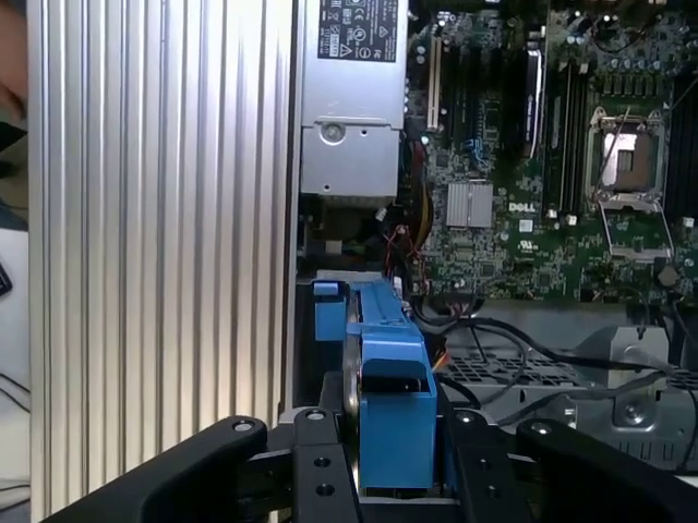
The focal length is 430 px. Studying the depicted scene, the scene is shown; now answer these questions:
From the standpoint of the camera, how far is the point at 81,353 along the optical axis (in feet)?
1.491

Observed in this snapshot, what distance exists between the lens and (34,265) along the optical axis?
0.449m

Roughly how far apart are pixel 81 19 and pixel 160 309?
307 mm

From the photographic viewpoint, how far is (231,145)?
0.442m

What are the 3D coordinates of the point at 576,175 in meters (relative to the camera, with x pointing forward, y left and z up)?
(0.423, -0.224, 0.090)

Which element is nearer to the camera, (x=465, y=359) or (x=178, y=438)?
(x=465, y=359)

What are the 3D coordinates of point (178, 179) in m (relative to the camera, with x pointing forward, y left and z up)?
(0.444, 0.178, 0.091)

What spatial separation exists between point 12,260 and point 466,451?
654mm

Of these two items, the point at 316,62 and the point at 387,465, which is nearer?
the point at 387,465

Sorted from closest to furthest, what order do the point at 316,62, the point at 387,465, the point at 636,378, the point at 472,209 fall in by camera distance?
the point at 387,465 → the point at 316,62 → the point at 636,378 → the point at 472,209

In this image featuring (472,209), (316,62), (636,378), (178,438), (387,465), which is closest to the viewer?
(387,465)

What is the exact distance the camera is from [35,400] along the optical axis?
0.456 metres

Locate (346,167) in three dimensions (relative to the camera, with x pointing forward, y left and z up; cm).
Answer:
(28.1, 0.2, 6.5)

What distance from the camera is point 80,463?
0.464 m

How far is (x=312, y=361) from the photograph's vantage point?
0.313 meters

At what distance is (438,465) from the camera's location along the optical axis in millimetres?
120

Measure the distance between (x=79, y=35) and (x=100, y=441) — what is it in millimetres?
426

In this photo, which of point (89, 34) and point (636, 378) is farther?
point (89, 34)

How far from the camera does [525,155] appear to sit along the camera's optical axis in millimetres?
364

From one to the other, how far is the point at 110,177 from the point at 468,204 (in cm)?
36.5

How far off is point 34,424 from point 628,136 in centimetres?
68.6

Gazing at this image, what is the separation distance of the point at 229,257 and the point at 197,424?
0.608ft

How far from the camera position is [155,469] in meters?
0.089
